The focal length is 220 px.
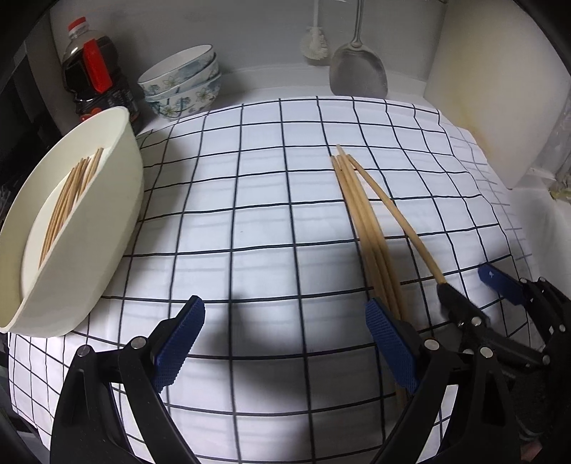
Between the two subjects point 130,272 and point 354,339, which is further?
point 130,272

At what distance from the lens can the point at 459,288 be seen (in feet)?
0.449

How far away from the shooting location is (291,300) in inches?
5.56

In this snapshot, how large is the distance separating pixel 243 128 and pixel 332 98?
12.1cm

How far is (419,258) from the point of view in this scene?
0.502 ft

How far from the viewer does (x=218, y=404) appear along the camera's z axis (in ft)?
0.345

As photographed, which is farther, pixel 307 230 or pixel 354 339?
pixel 307 230

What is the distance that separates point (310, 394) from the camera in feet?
0.357

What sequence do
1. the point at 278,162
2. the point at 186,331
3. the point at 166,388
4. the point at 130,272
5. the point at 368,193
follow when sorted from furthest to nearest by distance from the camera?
1. the point at 278,162
2. the point at 368,193
3. the point at 130,272
4. the point at 166,388
5. the point at 186,331

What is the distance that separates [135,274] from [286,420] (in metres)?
0.159

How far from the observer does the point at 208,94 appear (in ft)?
0.773

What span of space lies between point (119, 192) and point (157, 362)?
5.28 inches

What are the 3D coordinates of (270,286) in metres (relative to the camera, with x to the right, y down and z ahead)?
(-0.010, 0.033, 0.146)

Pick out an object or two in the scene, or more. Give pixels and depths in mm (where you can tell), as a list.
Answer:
- red cap (77,23)
- metal spatula (356,71): 227 mm
- black grid (249,213): 177 mm
- cream bowl (117,213): 131 mm
- pale cutting board (499,89)

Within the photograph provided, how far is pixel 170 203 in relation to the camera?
0.610ft

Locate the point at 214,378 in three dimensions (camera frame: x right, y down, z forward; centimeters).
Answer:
(-4.6, 8.9, 11.4)

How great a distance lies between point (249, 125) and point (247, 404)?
10.38 inches

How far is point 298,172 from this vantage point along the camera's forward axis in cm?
19.9
